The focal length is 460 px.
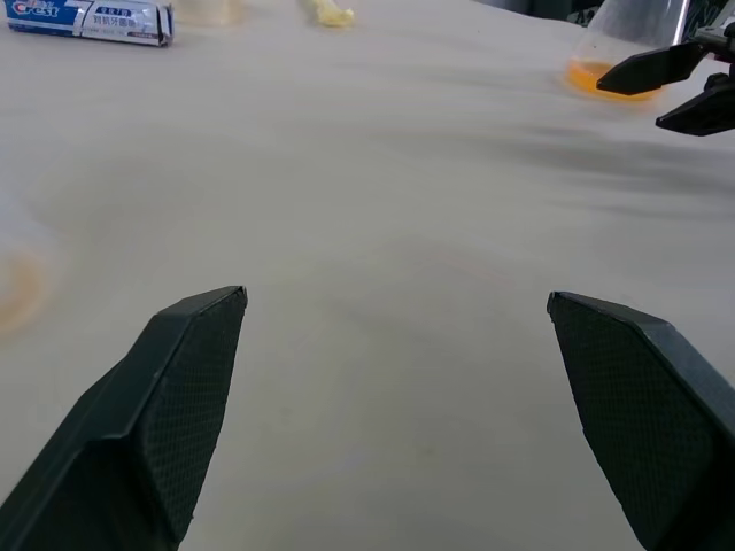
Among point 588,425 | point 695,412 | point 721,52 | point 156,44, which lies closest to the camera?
point 695,412

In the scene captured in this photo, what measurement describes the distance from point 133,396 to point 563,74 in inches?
21.68

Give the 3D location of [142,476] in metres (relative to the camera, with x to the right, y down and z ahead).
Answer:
(-0.029, 0.026, 0.059)

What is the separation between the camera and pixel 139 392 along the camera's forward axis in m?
0.061

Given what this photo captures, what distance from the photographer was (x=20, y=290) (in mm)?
168

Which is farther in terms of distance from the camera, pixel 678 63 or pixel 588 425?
pixel 678 63

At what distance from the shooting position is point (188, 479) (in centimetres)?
6.9

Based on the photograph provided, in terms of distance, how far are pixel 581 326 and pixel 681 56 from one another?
1.059 ft

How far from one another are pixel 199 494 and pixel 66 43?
506 millimetres

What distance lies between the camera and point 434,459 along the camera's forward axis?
4.22 inches

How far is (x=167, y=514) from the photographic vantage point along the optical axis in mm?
63

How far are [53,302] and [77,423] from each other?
0.134 m

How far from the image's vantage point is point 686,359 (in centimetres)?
6.6

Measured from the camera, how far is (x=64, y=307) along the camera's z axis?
0.164m

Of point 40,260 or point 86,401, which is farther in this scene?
point 40,260

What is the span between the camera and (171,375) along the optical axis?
6.5 cm

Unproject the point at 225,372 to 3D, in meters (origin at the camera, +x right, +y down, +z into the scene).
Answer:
(-0.027, 0.018, 0.087)

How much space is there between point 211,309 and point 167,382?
0.067 feet

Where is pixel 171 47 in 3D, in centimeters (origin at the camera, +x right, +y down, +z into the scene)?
(-19.1, -22.7, 44.2)

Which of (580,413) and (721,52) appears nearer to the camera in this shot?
(580,413)

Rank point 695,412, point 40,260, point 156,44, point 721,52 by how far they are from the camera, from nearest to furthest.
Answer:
point 695,412 → point 40,260 → point 721,52 → point 156,44

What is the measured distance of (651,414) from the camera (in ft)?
0.220
